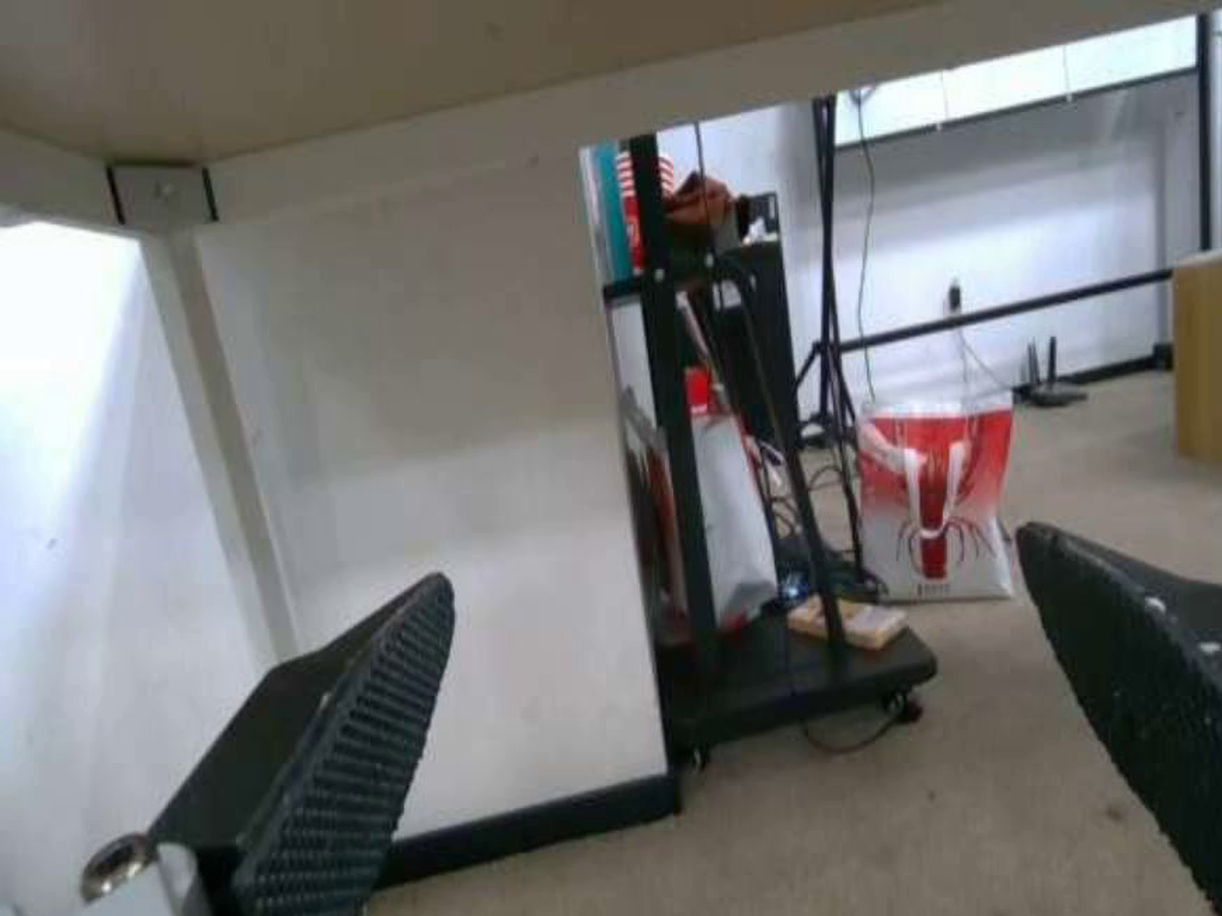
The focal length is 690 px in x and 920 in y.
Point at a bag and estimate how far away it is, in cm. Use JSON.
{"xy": [933, 458], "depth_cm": 135.4}
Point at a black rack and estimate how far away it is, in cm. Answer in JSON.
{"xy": [755, 678], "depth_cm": 110.5}
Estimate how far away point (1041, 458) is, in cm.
219.8
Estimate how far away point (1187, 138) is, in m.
2.83
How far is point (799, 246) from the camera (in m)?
2.88
